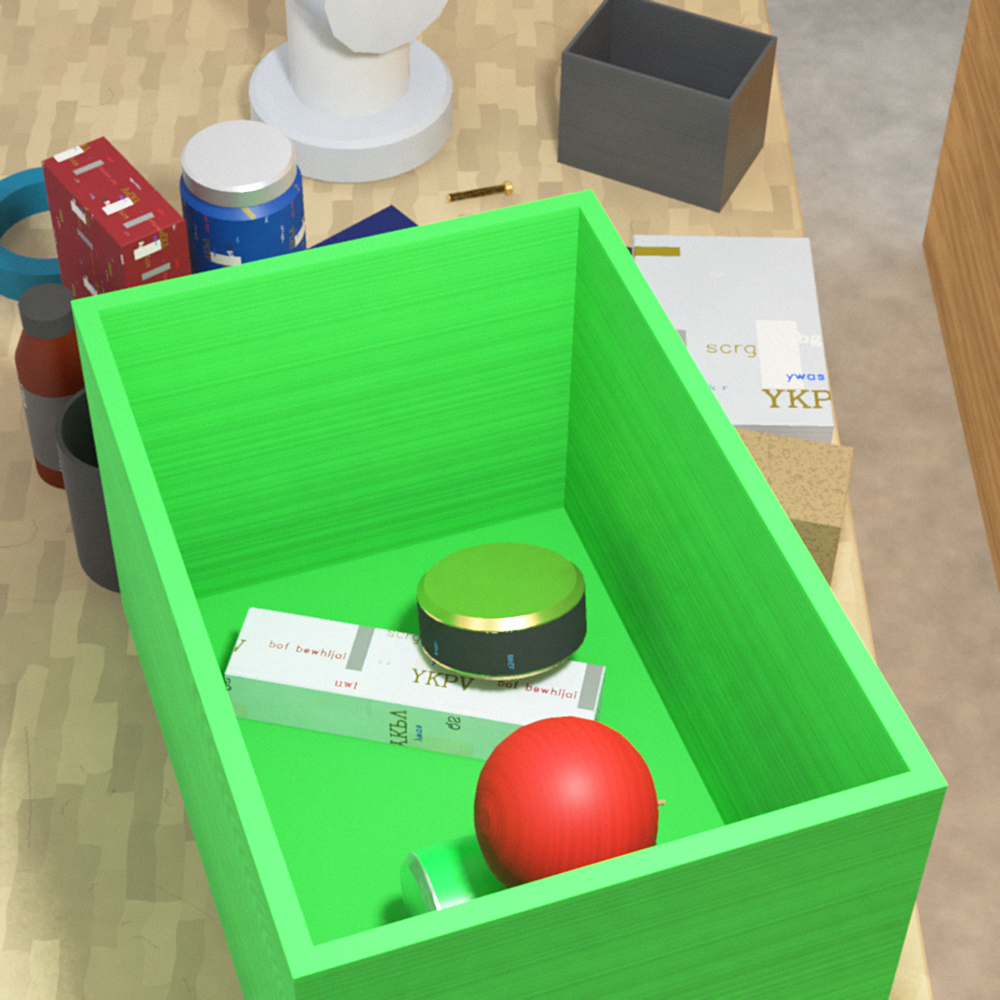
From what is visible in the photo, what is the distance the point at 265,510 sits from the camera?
3.797 ft

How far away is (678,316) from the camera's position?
1.26m

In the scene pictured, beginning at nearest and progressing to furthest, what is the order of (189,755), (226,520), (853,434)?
1. (189,755)
2. (226,520)
3. (853,434)

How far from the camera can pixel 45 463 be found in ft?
4.05

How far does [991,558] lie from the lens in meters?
2.33

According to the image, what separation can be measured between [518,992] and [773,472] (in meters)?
0.38

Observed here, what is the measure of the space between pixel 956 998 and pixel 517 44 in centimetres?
95.9

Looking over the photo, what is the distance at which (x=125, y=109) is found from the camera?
1487mm

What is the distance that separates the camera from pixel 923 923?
202.1 cm

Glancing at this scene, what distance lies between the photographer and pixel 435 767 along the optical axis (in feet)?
3.66

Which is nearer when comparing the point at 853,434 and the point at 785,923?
the point at 785,923

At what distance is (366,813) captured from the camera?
3.592 ft

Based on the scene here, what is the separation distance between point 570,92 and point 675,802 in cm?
51.6

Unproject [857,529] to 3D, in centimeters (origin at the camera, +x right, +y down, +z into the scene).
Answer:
(38.2, 3.2, 235.5)

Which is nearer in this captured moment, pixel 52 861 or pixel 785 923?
pixel 785 923

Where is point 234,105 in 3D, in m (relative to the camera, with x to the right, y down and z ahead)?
(-0.180, -0.267, 1.492)

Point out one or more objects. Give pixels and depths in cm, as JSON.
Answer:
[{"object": "box", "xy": [390, 687], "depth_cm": 110.4}, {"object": "can", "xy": [502, 610], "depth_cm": 108.0}]

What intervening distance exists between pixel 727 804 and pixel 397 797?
0.16m
